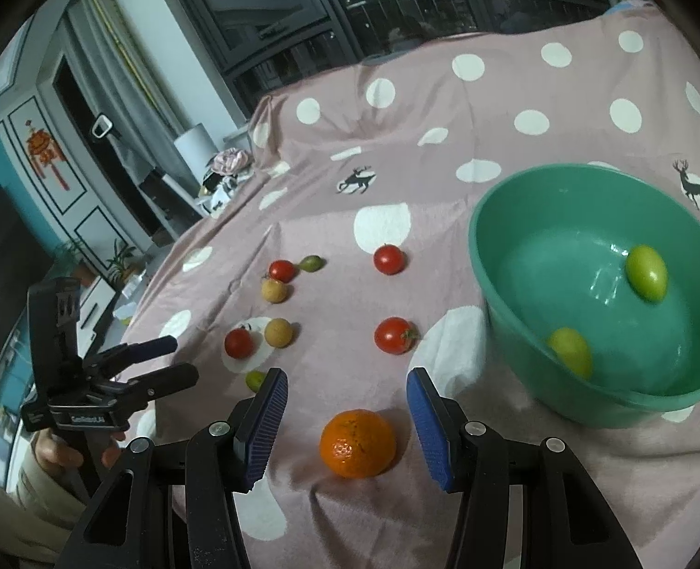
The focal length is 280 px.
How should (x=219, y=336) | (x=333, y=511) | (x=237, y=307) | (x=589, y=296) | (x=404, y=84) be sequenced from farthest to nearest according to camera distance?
(x=404, y=84), (x=237, y=307), (x=219, y=336), (x=589, y=296), (x=333, y=511)

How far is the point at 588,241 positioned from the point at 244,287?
37.1 centimetres

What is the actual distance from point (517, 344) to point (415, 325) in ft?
0.334

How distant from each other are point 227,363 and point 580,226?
367mm

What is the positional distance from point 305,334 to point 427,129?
48.6 cm

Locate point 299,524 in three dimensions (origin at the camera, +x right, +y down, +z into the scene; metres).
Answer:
(-0.028, 0.133, 0.115)

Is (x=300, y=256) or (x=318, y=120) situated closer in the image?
(x=300, y=256)

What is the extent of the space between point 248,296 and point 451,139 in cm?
43.4

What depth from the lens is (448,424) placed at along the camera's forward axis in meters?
0.076

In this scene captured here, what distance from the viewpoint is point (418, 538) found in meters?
0.091

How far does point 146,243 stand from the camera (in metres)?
2.120

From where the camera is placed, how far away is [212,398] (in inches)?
9.31

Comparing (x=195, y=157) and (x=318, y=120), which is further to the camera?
(x=195, y=157)

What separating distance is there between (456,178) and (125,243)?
102.35 inches

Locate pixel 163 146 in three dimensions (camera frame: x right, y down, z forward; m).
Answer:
(-1.015, -0.773, 1.179)

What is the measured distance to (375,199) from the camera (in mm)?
393

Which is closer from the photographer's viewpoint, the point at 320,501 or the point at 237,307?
the point at 320,501

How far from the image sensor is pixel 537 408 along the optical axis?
129 mm

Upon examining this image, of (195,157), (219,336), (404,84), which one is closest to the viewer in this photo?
(219,336)

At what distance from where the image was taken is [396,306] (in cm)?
24.1

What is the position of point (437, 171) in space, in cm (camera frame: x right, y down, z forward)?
(13.1, -17.0, 39.0)

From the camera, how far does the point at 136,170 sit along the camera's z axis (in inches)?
48.27

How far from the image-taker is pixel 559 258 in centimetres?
19.8
